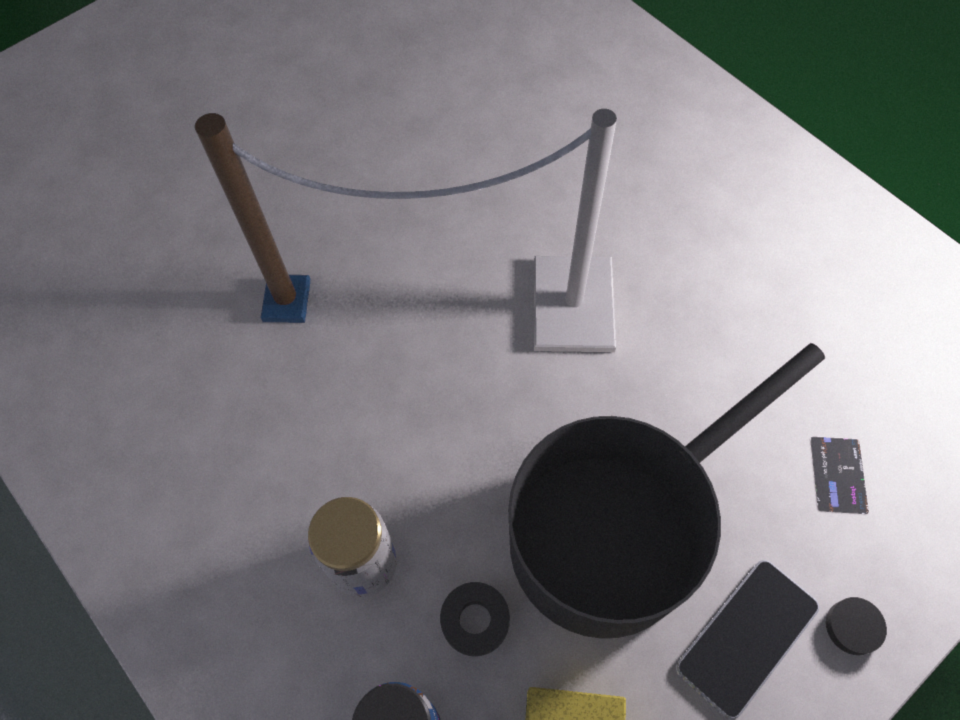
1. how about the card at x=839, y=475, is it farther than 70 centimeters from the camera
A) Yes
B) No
A) Yes
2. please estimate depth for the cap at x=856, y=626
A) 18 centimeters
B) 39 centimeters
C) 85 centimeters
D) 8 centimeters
C) 85 centimeters
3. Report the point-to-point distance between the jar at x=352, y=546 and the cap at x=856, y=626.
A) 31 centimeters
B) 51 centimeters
B) 51 centimeters
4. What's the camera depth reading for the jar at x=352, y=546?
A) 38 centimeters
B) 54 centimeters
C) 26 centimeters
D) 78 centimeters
D) 78 centimeters
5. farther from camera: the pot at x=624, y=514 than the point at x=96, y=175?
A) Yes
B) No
B) No
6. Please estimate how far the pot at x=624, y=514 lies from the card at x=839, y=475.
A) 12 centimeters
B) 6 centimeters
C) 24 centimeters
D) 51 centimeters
C) 24 centimeters
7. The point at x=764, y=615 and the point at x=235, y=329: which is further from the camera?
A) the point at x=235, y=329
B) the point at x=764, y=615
A) the point at x=235, y=329
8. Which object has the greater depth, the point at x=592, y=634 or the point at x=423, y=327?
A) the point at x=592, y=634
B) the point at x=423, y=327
B) the point at x=423, y=327
